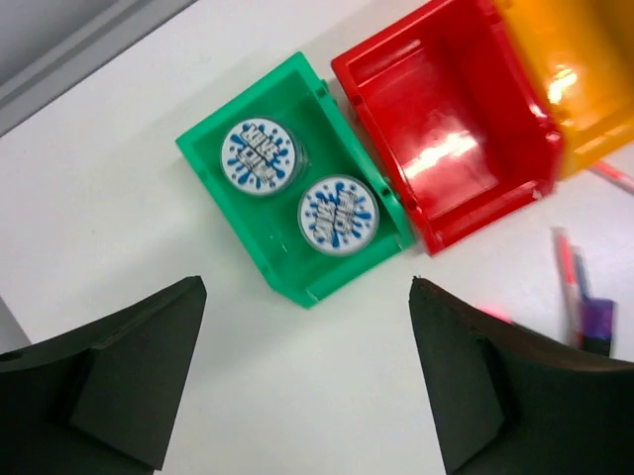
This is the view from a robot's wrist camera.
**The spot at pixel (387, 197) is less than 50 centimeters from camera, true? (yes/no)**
Yes.

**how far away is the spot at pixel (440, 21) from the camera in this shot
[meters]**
About 0.300 meters.

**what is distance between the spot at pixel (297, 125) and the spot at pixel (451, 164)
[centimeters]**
About 14.9 centimeters.

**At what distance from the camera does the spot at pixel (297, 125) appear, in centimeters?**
About 36.6 centimeters.

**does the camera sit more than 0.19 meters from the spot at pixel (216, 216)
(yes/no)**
Yes.

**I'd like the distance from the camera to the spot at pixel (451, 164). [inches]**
About 14.2 inches.

